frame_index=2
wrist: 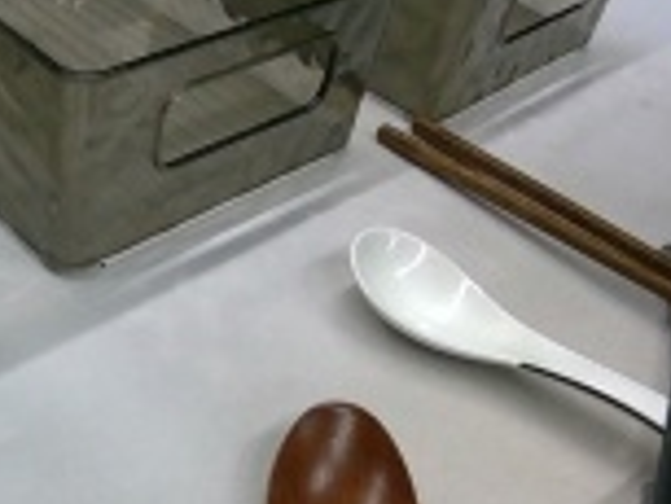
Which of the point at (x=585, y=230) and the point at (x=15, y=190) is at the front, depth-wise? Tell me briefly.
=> That would be the point at (x=15, y=190).
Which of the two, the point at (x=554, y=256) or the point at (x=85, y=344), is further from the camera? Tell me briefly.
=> The point at (x=554, y=256) is the farther one.
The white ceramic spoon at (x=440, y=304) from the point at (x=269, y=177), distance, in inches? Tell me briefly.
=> 3.5 in
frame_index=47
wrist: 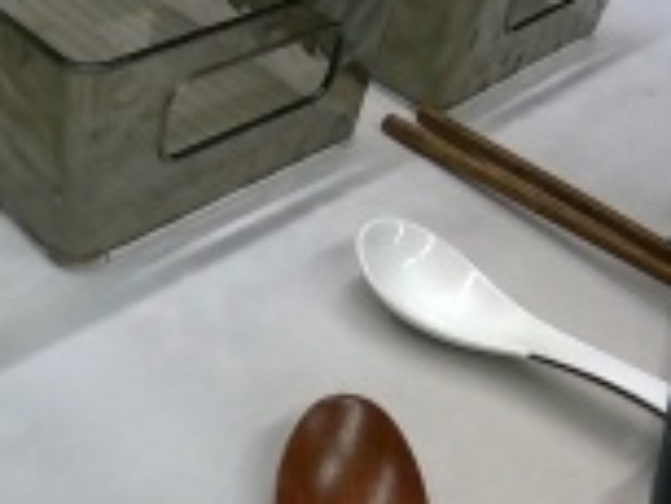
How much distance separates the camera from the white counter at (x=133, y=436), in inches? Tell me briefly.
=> Estimated at 10.3 in.
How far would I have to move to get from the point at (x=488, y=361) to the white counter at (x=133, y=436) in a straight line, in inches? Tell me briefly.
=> I'd say 4.8 in.
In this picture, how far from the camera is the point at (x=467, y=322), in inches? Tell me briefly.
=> It's about 12.2 in away.
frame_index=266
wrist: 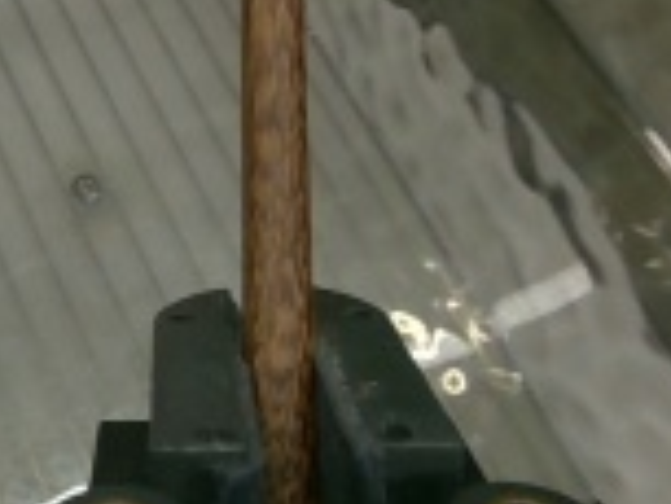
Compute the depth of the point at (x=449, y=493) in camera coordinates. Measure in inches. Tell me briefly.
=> It's about 3.1 in away.
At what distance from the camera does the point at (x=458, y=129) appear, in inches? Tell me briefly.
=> It's 8.8 in away.
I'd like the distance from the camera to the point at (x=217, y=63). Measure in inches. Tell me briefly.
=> It's 9.8 in away.
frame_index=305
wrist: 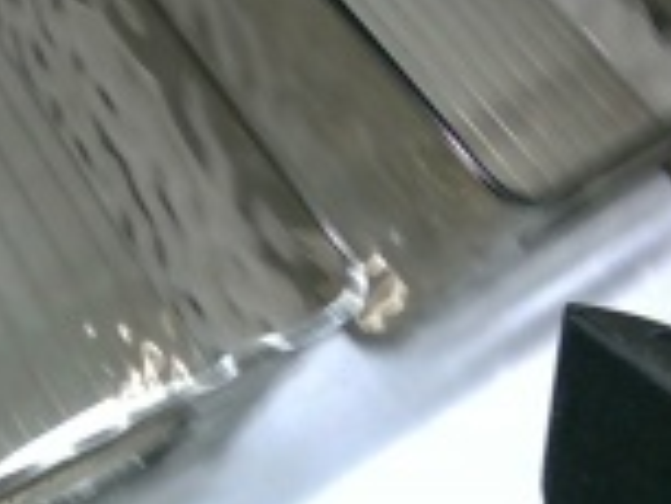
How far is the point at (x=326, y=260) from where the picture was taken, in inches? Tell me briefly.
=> 7.0 in.
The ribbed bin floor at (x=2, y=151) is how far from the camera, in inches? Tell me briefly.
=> I'd say 9.7 in.
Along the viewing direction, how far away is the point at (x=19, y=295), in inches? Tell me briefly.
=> Roughly 9.0 in from the viewpoint.
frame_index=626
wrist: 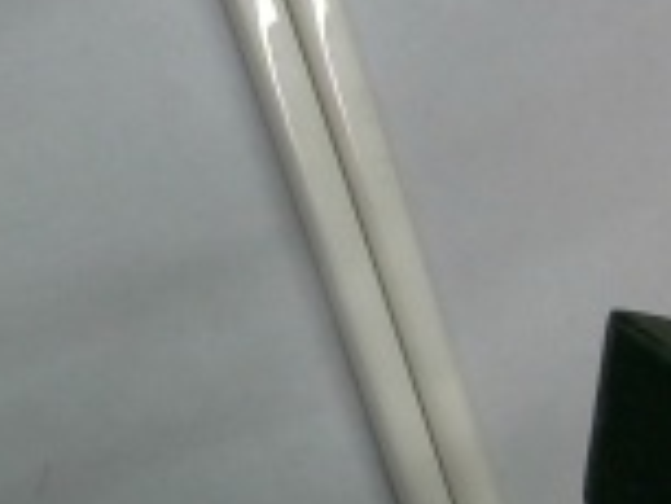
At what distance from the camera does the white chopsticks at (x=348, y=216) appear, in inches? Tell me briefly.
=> The camera is 5.6 in from the white chopsticks at (x=348, y=216).
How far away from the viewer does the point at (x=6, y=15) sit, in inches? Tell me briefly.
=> It's about 5.3 in away.
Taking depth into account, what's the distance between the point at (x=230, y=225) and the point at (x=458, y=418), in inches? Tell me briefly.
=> Just about 1.7 in.
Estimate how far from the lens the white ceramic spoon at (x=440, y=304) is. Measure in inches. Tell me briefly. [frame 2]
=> 12.6 in or so.
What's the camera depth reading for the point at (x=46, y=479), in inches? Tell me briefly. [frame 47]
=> Roughly 9.6 in.
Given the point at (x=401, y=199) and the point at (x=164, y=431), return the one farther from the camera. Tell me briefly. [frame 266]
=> It would be the point at (x=401, y=199).
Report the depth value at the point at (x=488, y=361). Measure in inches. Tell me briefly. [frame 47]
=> Looks like 12.6 in.
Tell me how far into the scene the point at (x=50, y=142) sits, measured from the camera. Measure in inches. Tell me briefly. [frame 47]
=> Approximately 10.9 in.
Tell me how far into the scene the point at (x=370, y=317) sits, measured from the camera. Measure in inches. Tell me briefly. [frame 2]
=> About 12.9 in from the camera.
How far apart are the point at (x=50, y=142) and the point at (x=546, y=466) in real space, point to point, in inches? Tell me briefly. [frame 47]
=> Around 6.9 in, point to point.
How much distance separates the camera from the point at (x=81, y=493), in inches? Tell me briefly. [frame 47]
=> About 9.6 in.
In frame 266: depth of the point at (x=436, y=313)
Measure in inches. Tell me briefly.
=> About 9.0 in from the camera.
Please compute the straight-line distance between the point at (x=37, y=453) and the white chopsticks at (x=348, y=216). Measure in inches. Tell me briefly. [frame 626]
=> The distance is about 2.2 in.
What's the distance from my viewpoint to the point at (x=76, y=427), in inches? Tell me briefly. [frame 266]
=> It's 7.8 in away.
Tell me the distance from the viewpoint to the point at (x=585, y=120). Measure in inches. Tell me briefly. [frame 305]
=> Maybe 12.9 in.
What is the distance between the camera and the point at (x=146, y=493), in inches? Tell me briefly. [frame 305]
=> Maybe 8.6 in.
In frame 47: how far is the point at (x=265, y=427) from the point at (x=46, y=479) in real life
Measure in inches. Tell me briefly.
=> Looks like 2.6 in.
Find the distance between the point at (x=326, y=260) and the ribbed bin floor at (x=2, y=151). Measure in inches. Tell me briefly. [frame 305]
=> Somewhere around 4.5 in.
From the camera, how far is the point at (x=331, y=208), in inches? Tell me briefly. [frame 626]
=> Roughly 5.6 in from the viewpoint.
